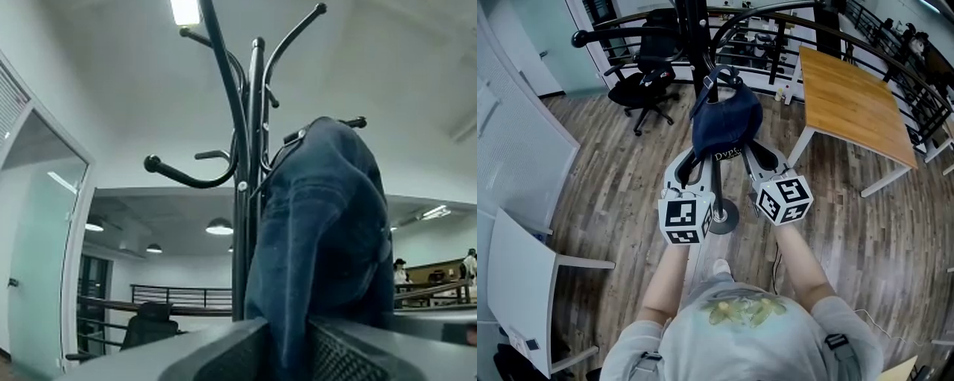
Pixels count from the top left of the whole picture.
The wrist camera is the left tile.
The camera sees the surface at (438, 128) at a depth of 215.9 cm.
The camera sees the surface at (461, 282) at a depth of 130.3 cm.
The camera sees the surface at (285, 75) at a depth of 218.0 cm.
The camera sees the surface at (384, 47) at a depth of 163.5 cm.
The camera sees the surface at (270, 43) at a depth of 185.6 cm.
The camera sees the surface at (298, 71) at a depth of 212.5 cm.
